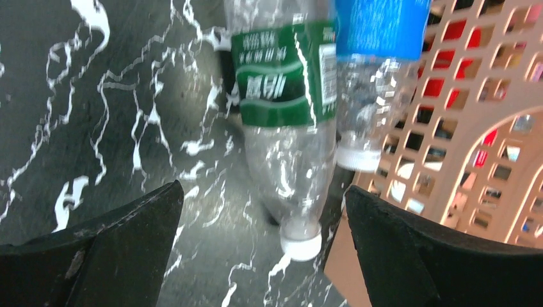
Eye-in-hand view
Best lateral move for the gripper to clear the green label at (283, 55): left.
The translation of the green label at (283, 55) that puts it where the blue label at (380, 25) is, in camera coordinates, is 5.7 cm to the right, 2.4 cm up and 1.5 cm forward.
